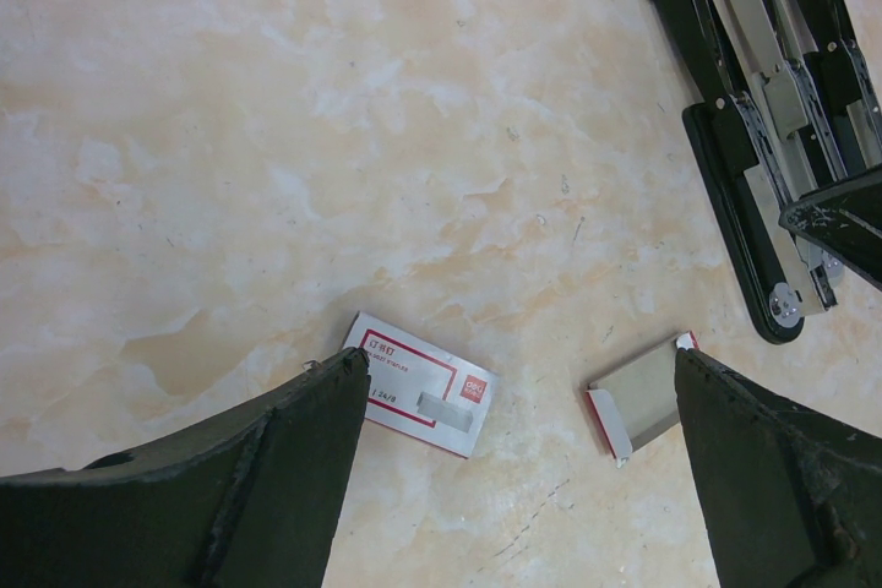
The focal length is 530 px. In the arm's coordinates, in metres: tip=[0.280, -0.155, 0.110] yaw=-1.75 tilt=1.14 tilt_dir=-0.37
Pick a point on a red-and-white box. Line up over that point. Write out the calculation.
Red-and-white box: at (430, 395)
Spot straight below the gripper: (441, 381)
Gap right in the picture: about -0.005 m
Gap up in the picture: about -0.005 m
Picture right, in the arm's axes = (cos(yaw), sin(yaw)) = (cos(-1.75), sin(-1.75)) = (-0.178, -0.984)
Picture up, in the arm's axes = (-sin(yaw), cos(yaw)) = (0.984, -0.178)
Move = gap right * picture right + gap up * picture up = -0.005 * (-0.178, -0.984) + (-0.005) * (0.984, -0.178) = (-0.004, 0.006) m
Goal = tip + move = (0.280, -0.155) + (-0.004, 0.006) = (0.276, -0.149) m
Distance to move = sqrt((-0.004)^2 + 0.006^2) = 0.007 m
Lined up to begin with (within 0.02 m)? 0.007 < 0.02, so yes
